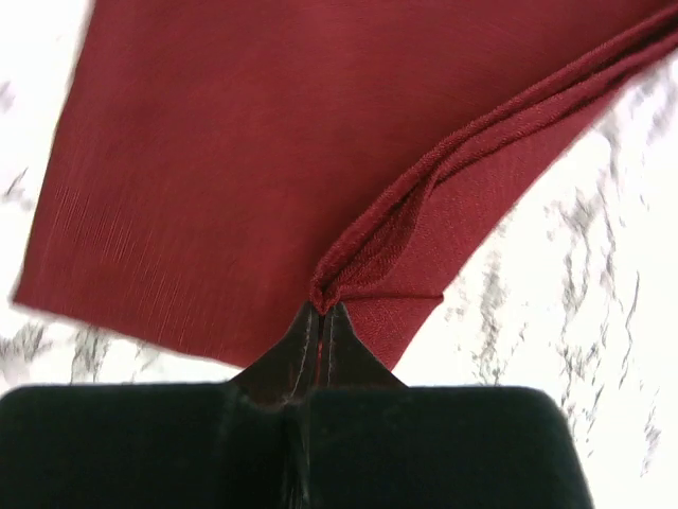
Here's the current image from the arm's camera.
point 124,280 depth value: 180 mm.
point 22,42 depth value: 161 mm.
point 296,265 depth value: 193 mm.
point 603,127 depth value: 212 mm.
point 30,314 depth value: 183 mm.
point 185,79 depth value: 170 mm.
